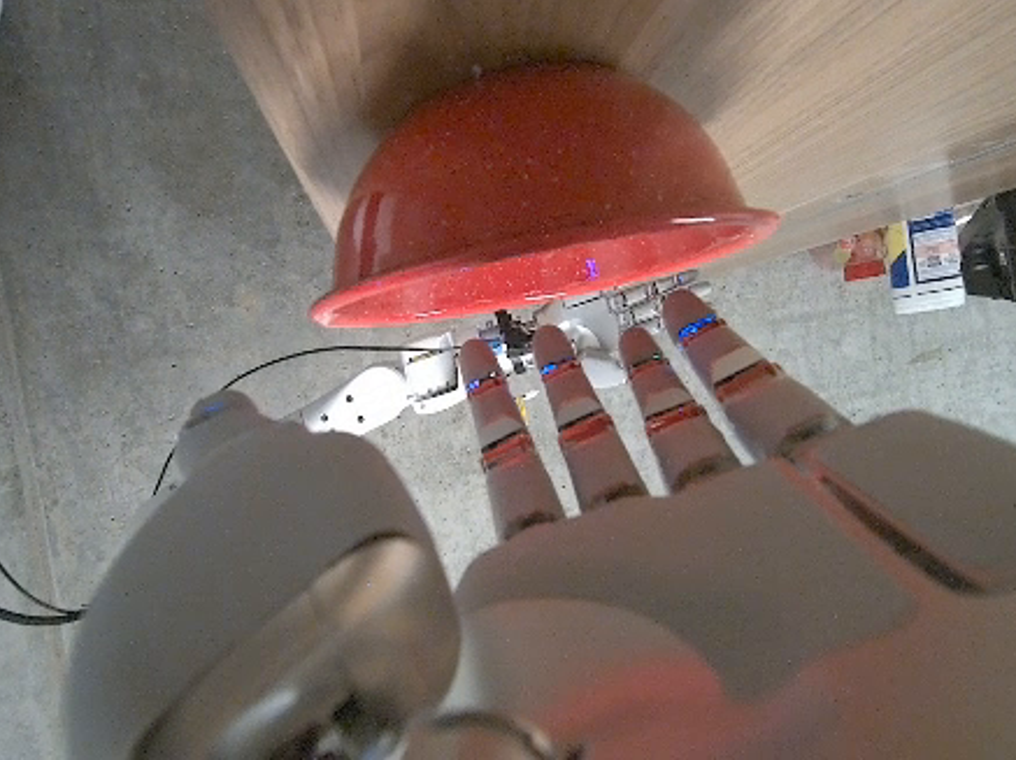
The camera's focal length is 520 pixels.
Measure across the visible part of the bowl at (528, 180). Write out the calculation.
Physical size ≈ 10.8 cm
Opposite edges: (341, 223), (714, 145)
Apparent size = √((714 − 341)² + (223 − 145)²) = 381 px
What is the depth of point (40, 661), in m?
0.934
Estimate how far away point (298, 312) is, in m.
1.007
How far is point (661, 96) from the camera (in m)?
0.148
